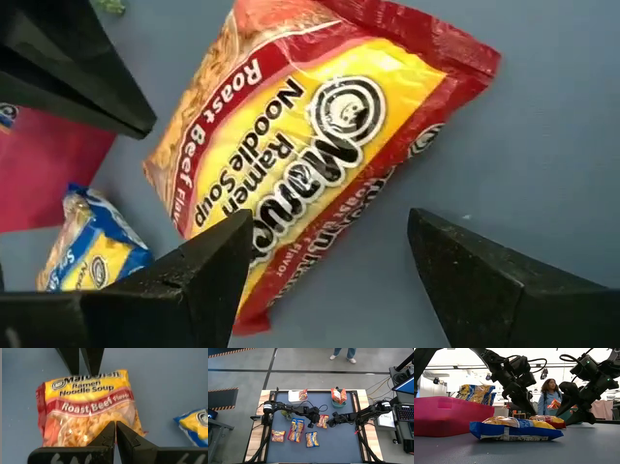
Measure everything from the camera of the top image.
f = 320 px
### What distance separates the red-trimmed Roast Beef noodle packet at pixel (310, 135) from the camera in inches?
4.3

### Looking at this wrist-camera photo, should the end effector go up or down to be pointed right at the red-trimmed Roast Beef noodle packet at pixel (310, 135)?
up

### State the lateral offset of the red-trimmed Roast Beef noodle packet at pixel (310, 135) with respect to the gripper tips. (Unit: inches) Use signs: + is right.
-0.4

